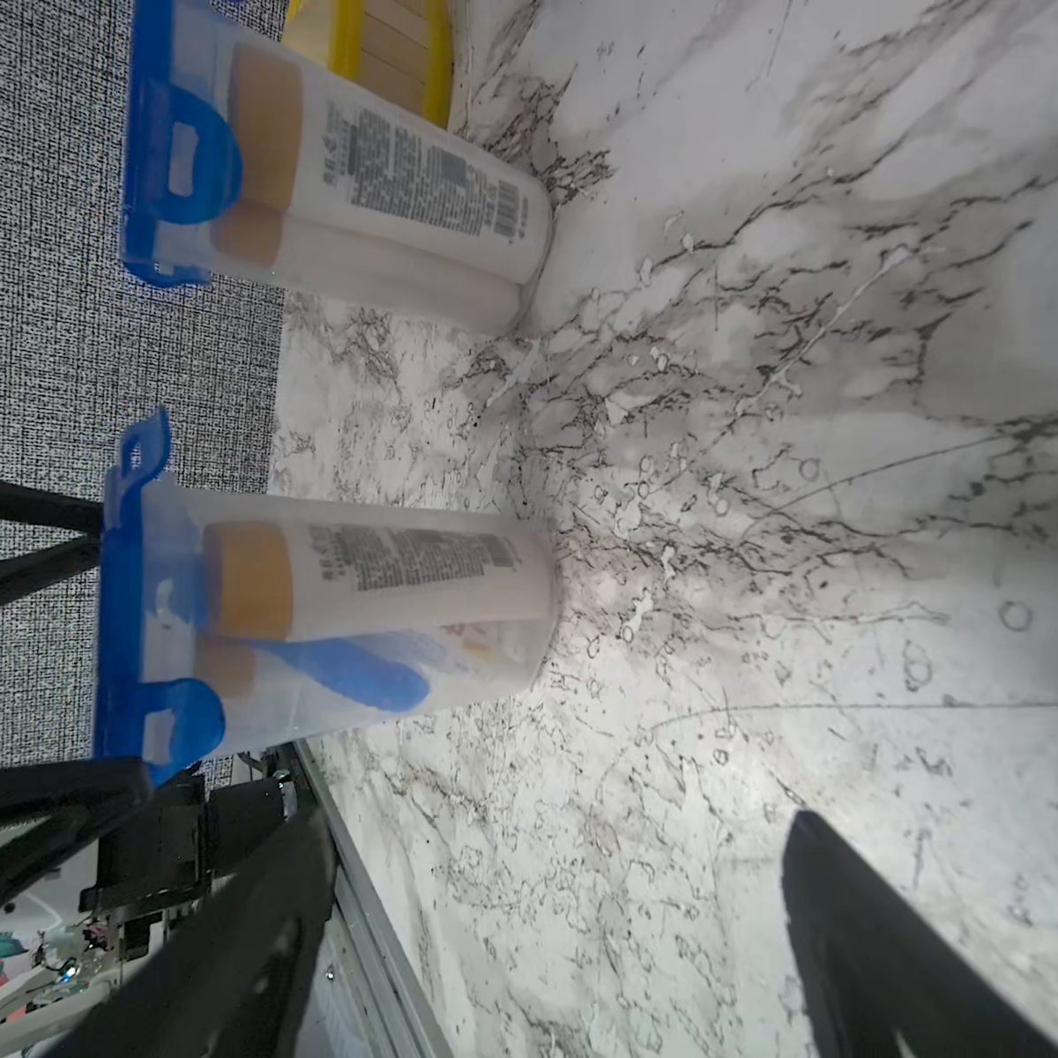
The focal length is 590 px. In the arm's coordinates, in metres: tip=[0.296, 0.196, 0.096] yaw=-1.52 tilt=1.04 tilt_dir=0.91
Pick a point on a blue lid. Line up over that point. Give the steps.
Blue lid: at (159, 104)
Where the gripper would land: (836, 763)
Gap right in the image: about -0.105 m
Gap up in the image: about 0.163 m
Image right, in the arm's axes = (cos(yaw), sin(yaw)) = (cos(-1.52), sin(-1.52)) = (0.051, -0.999)
Image up, in the arm's axes = (-sin(yaw), cos(yaw)) = (0.999, 0.051)
Move = gap right * image right + gap up * image up = -0.105 * (0.051, -0.999) + 0.163 * (0.999, 0.051) = (0.157, 0.113) m
Goal = tip + move = (0.296, 0.196) + (0.157, 0.113) = (0.453, 0.309) m
Length of the move = sqrt(0.157^2 + 0.113^2) = 0.193 m
Lined up already (within 0.02 m)? 0.193 >= 0.02, so no
